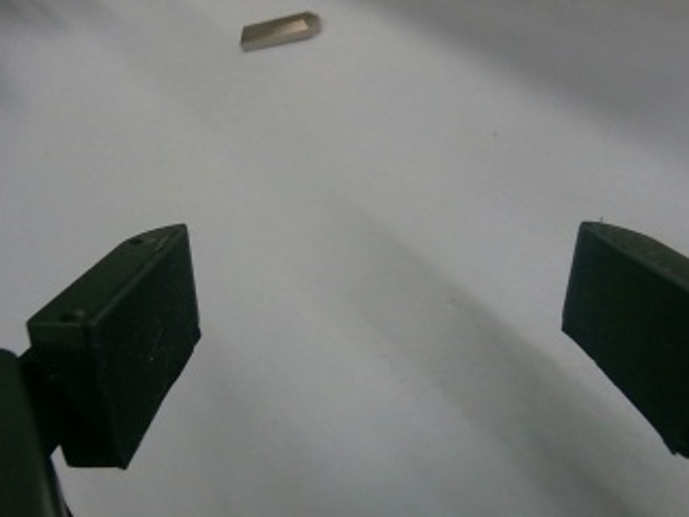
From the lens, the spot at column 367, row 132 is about 18.0 centimetres away.
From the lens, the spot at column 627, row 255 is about 8.2 centimetres away.
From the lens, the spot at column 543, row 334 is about 13.2 centimetres away.
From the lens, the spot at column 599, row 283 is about 8.8 centimetres away.
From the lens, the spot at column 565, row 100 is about 16.3 centimetres away.
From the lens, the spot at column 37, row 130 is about 23.6 centimetres away.
